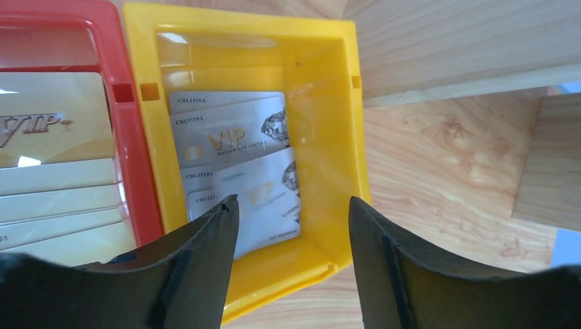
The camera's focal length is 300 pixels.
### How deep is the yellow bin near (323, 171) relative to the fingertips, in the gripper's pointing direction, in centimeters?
4.9cm

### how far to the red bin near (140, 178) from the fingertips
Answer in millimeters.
70mm

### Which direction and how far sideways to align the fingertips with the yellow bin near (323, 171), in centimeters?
right: 2.0cm

